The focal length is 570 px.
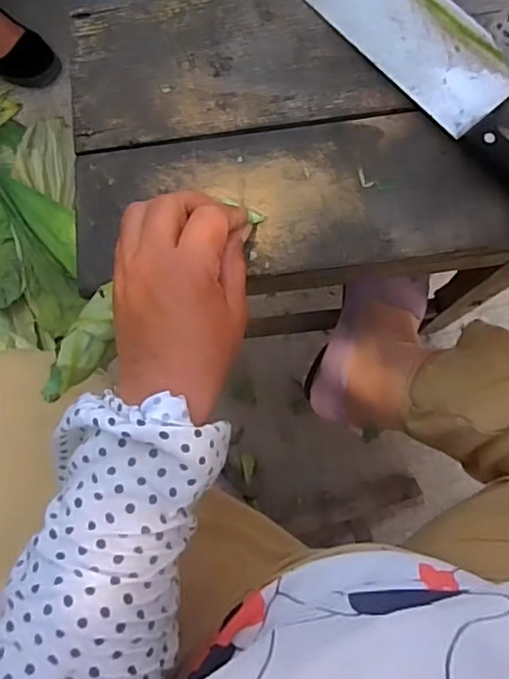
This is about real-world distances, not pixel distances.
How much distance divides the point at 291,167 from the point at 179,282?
138 mm

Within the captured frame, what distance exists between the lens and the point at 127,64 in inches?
16.52

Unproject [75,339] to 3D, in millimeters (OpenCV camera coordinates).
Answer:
(-124, -4, 400)

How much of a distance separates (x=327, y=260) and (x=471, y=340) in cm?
20.4

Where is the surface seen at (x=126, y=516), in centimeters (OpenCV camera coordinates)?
(-7.0, 9.0, 33.7)

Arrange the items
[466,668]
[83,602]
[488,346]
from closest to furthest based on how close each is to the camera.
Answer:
[466,668], [83,602], [488,346]

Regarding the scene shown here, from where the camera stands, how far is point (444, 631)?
30.8 centimetres

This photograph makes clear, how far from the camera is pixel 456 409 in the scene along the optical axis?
1.622ft

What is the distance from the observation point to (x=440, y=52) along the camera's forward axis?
0.403m

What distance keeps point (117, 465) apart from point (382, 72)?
0.327m

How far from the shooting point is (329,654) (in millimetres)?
314

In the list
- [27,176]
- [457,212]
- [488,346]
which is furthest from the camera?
[27,176]

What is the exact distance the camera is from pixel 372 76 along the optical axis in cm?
40.8

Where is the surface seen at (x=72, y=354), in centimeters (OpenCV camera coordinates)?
(-12.7, 0.6, 40.3)

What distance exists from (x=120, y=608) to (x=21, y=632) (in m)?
0.051

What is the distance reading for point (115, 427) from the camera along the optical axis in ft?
1.072

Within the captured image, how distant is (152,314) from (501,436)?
28.7 cm

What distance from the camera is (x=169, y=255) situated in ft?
1.090

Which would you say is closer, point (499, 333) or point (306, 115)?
point (306, 115)

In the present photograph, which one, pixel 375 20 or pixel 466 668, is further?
pixel 375 20

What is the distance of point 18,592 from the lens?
34.2 cm

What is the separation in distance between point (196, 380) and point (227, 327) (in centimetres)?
3.5
